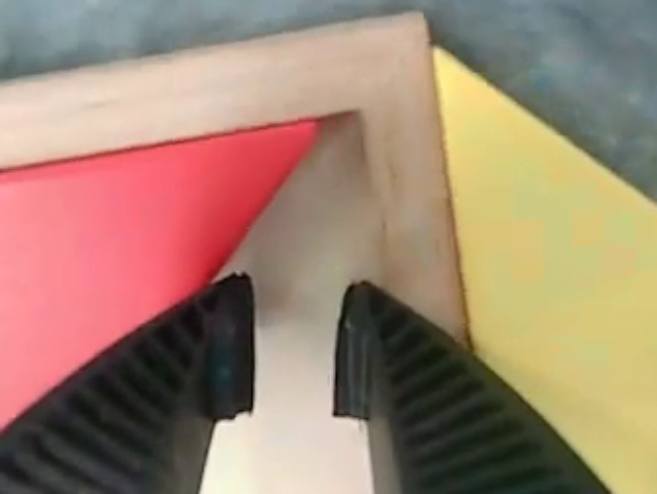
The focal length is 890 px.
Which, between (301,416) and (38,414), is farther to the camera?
(301,416)

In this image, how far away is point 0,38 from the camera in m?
0.109

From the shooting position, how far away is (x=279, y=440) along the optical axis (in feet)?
0.466

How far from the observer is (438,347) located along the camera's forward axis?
4.32 inches

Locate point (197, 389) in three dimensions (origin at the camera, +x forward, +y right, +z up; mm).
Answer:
(105, -15, -16)

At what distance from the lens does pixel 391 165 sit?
0.382 ft

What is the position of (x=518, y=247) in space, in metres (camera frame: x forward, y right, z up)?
(0.121, 0.025, 0.000)

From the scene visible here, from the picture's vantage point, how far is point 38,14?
0.108 m

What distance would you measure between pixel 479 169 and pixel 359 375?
3.1cm

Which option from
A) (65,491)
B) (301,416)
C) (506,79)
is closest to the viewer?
(65,491)

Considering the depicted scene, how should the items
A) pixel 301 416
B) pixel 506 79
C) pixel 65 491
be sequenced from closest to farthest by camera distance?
pixel 65 491, pixel 506 79, pixel 301 416

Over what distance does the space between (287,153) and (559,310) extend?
0.143 feet

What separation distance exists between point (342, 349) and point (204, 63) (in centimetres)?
4.1

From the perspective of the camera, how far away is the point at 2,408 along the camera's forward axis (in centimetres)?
12.5

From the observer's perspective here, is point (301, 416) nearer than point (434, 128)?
No

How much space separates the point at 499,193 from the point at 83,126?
55 millimetres

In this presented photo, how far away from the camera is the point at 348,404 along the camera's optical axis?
4.60 inches

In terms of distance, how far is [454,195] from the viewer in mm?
118

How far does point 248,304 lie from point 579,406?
4.9cm

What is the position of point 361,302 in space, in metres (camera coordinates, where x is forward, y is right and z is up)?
(0.117, 0.004, -0.007)

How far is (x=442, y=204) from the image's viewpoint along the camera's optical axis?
0.389 ft
